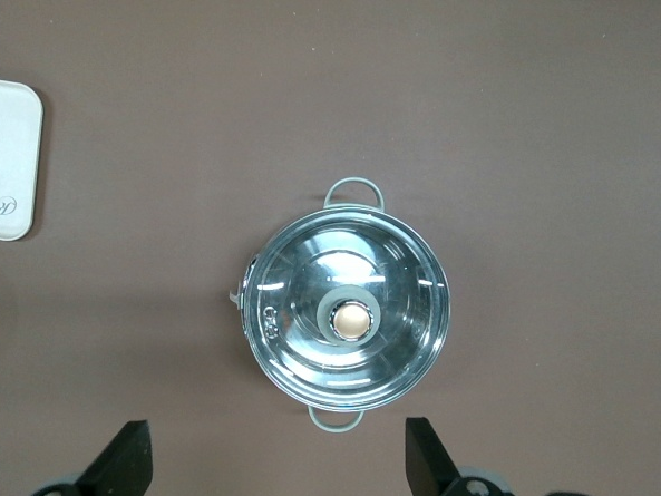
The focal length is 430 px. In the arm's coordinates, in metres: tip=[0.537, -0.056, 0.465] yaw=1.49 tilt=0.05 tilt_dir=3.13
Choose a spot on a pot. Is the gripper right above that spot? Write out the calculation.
Pot: at (340, 300)
Where the gripper would land: (297, 292)
Offset right in the picture ≈ 0.048 m
Offset up in the picture ≈ 0.006 m
Picture right, in the arm's axes = (cos(yaw), sin(yaw)) = (cos(1.49), sin(1.49)) = (0.081, 0.997)
Picture up, in the arm's axes = (-sin(yaw), cos(yaw)) = (-0.997, 0.081)
Move = offset right × picture right + offset up × picture up = 0.048 × (0.081, 0.997) + 0.006 × (-0.997, 0.081) = (-0.002, 0.048) m
Goal = tip + move = (0.537, -0.056) + (-0.002, 0.048) = (0.535, -0.008) m
Length of the move = √((-0.002)² + 0.048²) = 0.048 m
Lined up (within 0.02 m)? 0.048 ≥ 0.02, so no
